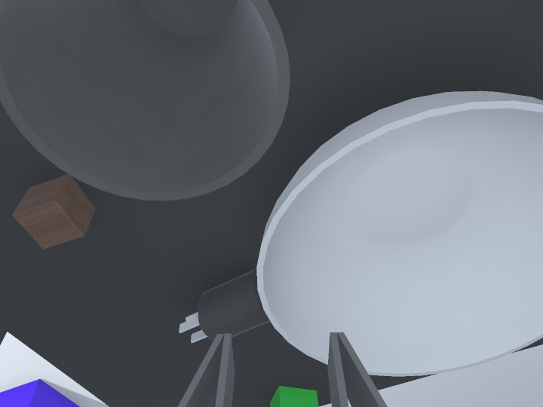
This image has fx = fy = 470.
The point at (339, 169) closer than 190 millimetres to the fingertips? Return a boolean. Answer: True
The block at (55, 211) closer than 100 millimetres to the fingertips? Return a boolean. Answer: False
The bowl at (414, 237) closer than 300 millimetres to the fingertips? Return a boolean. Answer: True
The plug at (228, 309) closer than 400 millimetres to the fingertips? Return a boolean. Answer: True
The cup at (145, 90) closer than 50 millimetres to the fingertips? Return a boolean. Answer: False
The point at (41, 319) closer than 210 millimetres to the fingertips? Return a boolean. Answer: False
